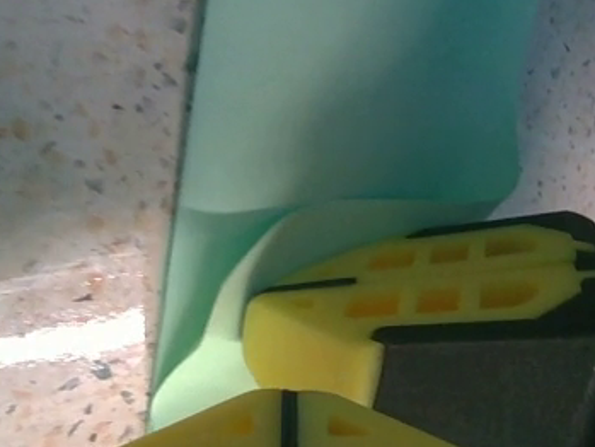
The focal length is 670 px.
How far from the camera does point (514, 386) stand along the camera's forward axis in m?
0.101

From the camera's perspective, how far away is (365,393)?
109 mm

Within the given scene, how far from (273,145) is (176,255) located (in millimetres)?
28

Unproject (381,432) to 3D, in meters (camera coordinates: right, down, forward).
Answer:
(0.010, 0.024, 0.078)

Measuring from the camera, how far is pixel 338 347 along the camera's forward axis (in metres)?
0.111

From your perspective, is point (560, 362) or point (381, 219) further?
point (381, 219)

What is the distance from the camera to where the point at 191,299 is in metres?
0.130

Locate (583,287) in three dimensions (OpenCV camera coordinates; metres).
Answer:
(0.047, 0.010, 0.110)

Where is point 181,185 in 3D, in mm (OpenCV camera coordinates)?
(-21, -7, 118)

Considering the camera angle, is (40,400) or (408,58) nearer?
(40,400)

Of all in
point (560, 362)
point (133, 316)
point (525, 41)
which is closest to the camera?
point (560, 362)

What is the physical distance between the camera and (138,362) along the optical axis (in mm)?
128

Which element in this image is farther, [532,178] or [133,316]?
[532,178]

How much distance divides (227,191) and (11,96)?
4.4 cm

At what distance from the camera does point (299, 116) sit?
129 millimetres

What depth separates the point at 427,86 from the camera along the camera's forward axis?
0.488 feet

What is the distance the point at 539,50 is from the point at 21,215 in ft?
0.437

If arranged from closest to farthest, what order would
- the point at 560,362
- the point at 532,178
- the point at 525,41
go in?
the point at 560,362 < the point at 525,41 < the point at 532,178

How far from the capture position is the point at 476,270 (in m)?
0.125

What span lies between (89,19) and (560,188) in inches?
6.13

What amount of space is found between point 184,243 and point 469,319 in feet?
0.172

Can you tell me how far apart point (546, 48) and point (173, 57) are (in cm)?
10.9

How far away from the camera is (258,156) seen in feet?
0.415
